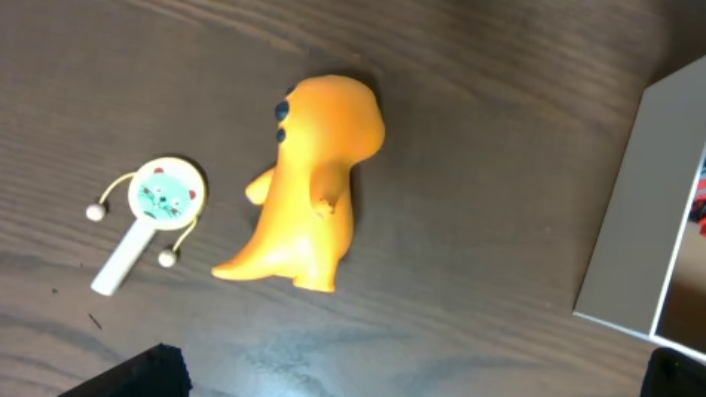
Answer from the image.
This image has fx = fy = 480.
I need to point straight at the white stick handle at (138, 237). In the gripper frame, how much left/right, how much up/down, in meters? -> 0.183 left, 0.093 down
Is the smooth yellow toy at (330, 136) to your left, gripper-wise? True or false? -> true
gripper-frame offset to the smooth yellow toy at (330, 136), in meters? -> 0.047 left, 0.021 down, 0.211 forward
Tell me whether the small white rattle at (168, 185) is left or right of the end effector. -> left
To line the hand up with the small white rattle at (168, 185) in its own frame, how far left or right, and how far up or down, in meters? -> 0.166 left, 0.064 down
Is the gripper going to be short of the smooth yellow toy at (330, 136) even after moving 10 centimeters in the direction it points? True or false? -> true
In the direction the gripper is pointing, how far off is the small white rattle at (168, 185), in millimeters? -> 233
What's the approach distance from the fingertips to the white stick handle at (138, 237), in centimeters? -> 21.2
